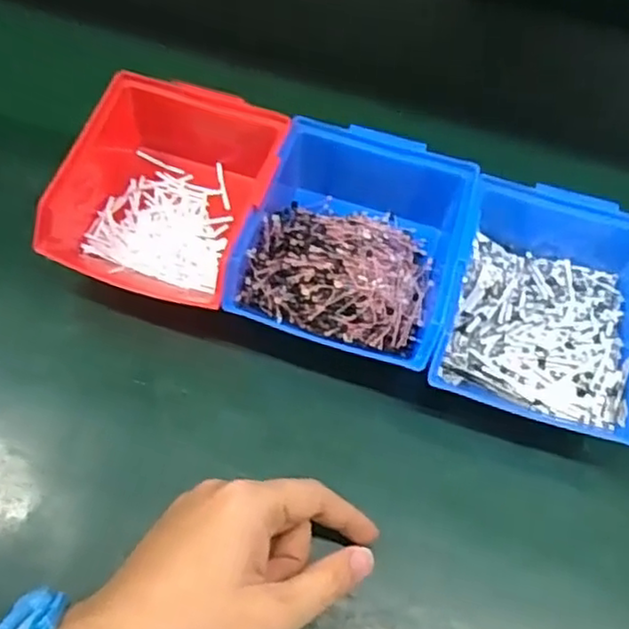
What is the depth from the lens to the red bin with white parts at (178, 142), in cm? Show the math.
Opposite edges: (196, 85), (113, 286)
Physical size parallel to the image plane: about 14.0 cm
Size in pixels = sqrt((196 - 113)^2 + (286 - 85)^2) = 217 px
Focal length: about 670 px
Distance from the camera = focal length * physical size / size in pixels = 670 * 14.0 / 217 = 43.2 cm
